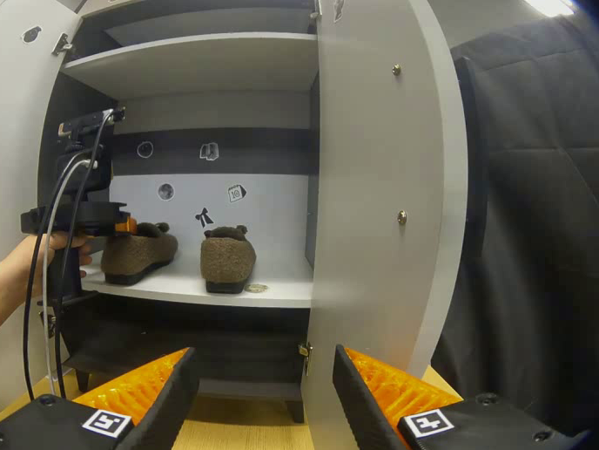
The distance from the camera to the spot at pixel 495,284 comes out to 29.5 in.
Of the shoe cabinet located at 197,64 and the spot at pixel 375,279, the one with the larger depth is the shoe cabinet located at 197,64.
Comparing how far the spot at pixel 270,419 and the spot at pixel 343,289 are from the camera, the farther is the spot at pixel 270,419.
